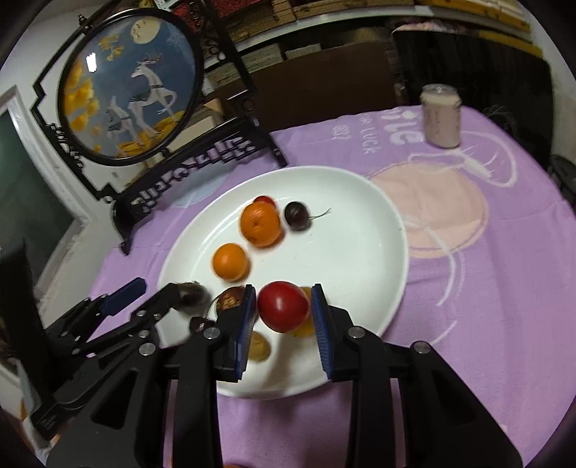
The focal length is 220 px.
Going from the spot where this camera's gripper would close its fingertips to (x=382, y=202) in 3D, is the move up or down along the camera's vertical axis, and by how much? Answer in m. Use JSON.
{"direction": "up", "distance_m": 0.066}

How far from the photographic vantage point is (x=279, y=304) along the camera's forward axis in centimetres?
11.6

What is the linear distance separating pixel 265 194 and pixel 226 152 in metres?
0.178

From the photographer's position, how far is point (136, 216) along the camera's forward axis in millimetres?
428

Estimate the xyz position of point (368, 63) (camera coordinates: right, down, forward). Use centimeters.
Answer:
(34.9, -71.7, 67.2)

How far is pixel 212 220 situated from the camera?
28.3cm

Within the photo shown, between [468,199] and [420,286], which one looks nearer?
[420,286]

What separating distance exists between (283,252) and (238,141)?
0.270 meters

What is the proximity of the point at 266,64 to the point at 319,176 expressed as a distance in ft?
3.059

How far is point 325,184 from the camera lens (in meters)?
0.251

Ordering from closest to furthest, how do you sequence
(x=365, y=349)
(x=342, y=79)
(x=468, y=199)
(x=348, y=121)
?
(x=365, y=349)
(x=468, y=199)
(x=348, y=121)
(x=342, y=79)

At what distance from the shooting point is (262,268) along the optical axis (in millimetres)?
223

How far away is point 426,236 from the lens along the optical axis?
0.180m

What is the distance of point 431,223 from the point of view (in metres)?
0.186

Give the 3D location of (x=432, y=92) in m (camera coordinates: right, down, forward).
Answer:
(0.207, -0.200, 0.211)

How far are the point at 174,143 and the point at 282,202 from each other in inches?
45.63

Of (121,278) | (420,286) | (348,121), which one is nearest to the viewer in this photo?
(420,286)

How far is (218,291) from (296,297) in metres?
0.132

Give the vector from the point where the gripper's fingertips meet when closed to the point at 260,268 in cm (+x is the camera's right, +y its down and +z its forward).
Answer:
(-2.6, -0.2, 9.5)

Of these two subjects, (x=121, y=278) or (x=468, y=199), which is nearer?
(x=468, y=199)

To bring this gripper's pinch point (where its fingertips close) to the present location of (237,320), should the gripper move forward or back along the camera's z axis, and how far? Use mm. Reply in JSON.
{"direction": "back", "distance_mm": 40}

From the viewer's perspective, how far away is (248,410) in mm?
134

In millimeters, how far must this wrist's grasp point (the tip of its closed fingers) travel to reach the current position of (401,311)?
95

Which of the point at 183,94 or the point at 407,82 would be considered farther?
the point at 407,82

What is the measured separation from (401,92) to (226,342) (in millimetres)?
1071

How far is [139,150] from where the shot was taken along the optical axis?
0.331m

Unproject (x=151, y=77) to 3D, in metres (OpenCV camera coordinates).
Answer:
(-0.226, -0.266, 0.251)
